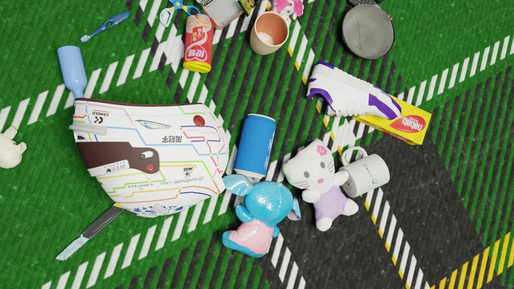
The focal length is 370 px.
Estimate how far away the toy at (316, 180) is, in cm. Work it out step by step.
Edges: (309, 143), (352, 214)
Real span ≈ 20.7 cm
Apparent span = √((352 - 309)² + (214 - 143)²) = 83 px
Depth = focal length × real span / apparent span = 370 × 20.7 / 83 = 92.3 cm
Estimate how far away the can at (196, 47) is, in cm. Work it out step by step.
Edges: (200, 13), (196, 71)
Real span ≈ 13.9 cm
Apparent span = √((200 - 196)² + (71 - 13)²) = 58 px
Depth = focal length × real span / apparent span = 370 × 13.9 / 58 = 88.7 cm
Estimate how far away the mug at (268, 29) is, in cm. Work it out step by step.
Edges: (268, 11), (268, 54)
Real span ≈ 10.6 cm
Apparent span = 54 - 11 = 43 px
Depth = focal length × real span / apparent span = 370 × 10.6 / 43 = 91.2 cm
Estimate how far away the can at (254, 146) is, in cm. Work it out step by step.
Edges: (262, 115), (248, 177)
Real span ≈ 15.4 cm
Apparent span = √((262 - 248)² + (177 - 115)²) = 64 px
Depth = focal length × real span / apparent span = 370 × 15.4 / 64 = 89.0 cm
